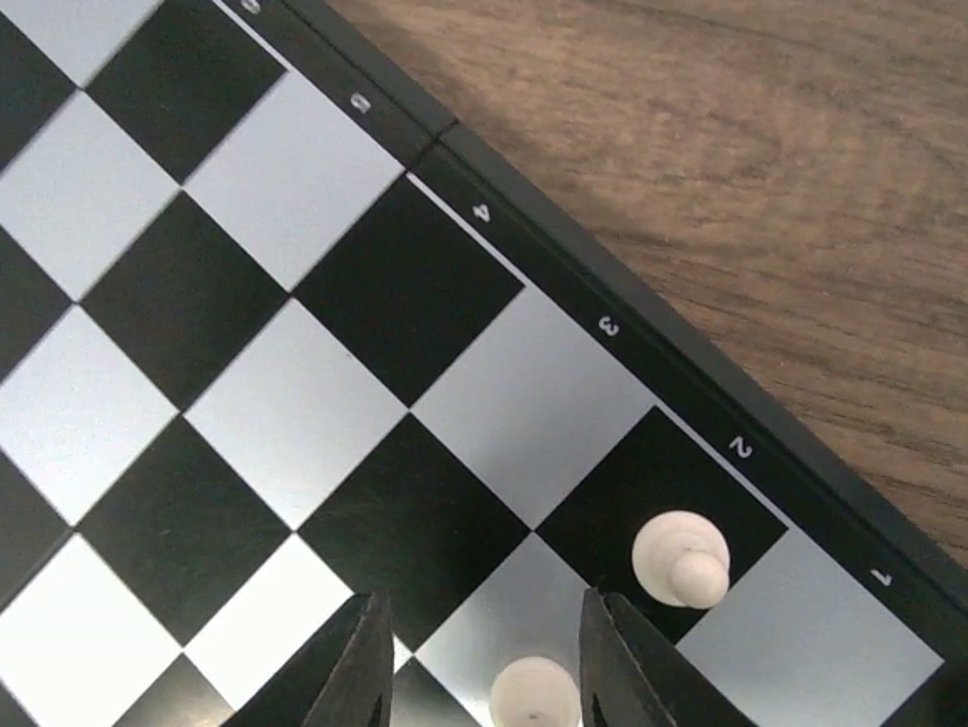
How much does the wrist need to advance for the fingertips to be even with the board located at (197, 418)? 3.9 centimeters forward.
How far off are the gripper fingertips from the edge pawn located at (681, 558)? The gap is 3.1 centimeters.
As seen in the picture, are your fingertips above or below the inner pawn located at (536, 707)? The fingertips appear above the inner pawn located at (536, 707) in the picture.
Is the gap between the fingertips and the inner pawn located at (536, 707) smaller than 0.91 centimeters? no
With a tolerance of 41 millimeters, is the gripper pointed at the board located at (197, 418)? no
